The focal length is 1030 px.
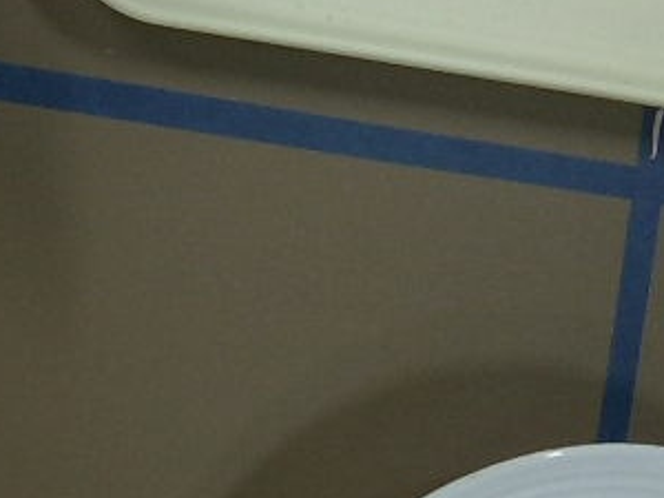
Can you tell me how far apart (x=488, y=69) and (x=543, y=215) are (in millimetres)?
48

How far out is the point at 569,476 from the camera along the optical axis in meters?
0.284

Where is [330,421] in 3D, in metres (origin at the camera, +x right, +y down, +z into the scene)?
(0.000, 0.051, 0.301)

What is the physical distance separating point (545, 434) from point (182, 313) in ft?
0.388

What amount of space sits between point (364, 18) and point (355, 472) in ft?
0.428

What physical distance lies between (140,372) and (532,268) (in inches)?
4.81

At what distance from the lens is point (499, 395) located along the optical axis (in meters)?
0.316

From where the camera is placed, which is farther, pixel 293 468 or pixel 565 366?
pixel 565 366

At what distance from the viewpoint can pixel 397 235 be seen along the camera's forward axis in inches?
12.13

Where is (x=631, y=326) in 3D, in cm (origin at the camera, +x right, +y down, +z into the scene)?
(9.1, 2.4, 32.5)

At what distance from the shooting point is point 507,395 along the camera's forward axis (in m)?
0.317

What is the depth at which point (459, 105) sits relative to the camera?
0.317m

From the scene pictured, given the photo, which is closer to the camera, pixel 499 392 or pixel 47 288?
pixel 47 288

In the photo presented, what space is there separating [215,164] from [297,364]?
62 mm

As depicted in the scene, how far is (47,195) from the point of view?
281mm

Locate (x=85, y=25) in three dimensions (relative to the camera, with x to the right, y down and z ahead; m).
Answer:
(-0.069, -0.062, 0.286)

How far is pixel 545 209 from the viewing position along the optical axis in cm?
32.2

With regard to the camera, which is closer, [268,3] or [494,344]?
[268,3]

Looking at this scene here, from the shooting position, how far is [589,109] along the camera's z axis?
1.076ft

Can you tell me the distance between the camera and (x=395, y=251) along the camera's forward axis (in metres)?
0.308

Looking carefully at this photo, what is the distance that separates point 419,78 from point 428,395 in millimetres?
94
